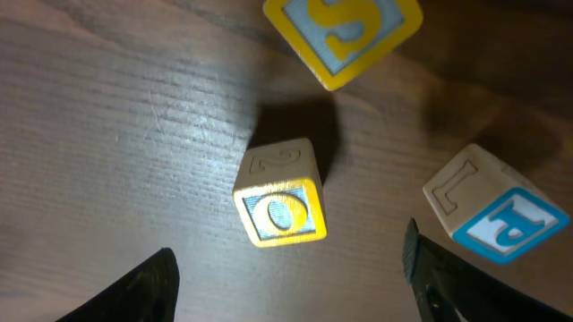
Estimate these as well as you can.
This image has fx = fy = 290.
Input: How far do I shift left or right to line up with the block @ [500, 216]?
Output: right by 7.6 centimeters
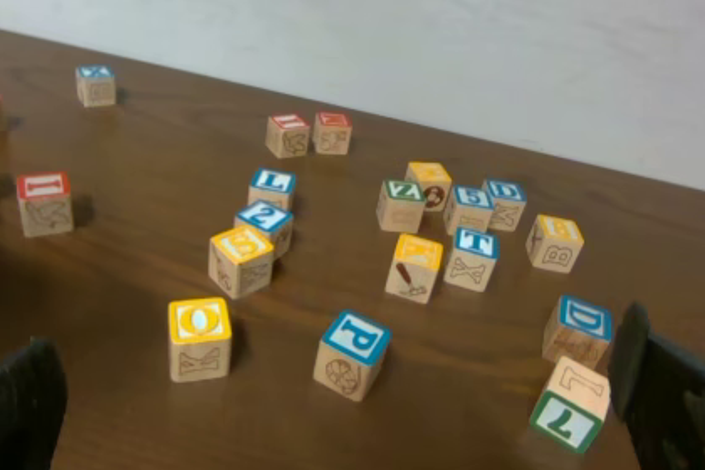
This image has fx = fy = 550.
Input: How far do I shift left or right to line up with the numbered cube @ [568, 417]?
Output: right by 12.1 centimeters
